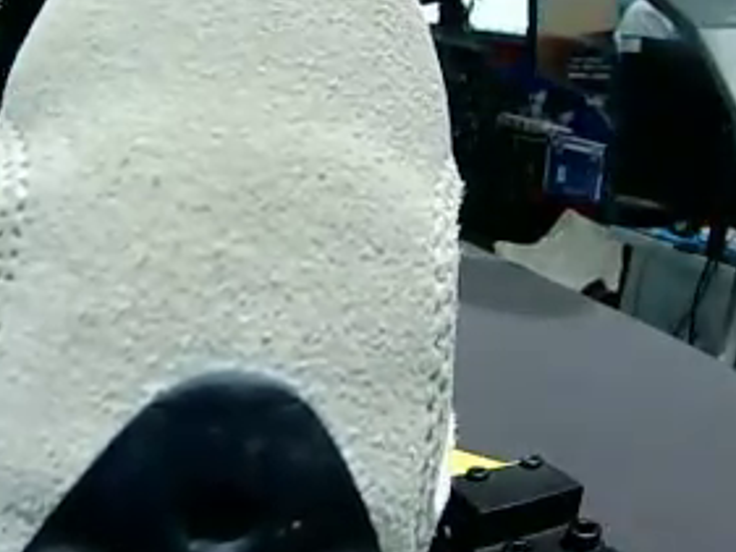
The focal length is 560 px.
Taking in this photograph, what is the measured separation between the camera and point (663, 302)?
1.06 m

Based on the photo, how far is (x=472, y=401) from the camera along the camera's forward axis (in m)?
0.22

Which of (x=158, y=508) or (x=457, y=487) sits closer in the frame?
(x=158, y=508)

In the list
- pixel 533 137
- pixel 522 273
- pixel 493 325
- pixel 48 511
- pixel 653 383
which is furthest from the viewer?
pixel 533 137

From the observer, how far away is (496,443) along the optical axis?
19.3 cm

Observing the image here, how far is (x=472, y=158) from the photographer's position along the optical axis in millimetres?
3096

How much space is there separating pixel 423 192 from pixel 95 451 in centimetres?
4.7

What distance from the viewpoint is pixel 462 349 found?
0.28 metres

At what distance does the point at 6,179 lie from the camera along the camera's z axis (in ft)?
0.17

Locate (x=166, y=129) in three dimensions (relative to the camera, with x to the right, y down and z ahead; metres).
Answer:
(-0.021, -0.016, 0.055)

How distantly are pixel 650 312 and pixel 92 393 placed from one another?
1227 millimetres

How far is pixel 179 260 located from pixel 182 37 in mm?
26

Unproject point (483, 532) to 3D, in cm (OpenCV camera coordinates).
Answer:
(1.9, 3.6, 7.3)

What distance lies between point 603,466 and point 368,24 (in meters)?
0.18

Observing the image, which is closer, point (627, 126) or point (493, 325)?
point (493, 325)

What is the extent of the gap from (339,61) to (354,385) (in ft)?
0.12

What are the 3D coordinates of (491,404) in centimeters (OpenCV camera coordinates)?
(5.3, 5.2, 22.2)

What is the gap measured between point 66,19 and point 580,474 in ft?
0.64

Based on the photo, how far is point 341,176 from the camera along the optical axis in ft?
0.20

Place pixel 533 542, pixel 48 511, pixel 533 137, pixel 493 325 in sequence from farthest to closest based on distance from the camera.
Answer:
1. pixel 533 137
2. pixel 493 325
3. pixel 533 542
4. pixel 48 511

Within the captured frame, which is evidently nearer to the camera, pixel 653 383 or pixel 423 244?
pixel 423 244

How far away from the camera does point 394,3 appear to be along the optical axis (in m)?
0.07

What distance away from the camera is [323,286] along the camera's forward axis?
0.06 meters
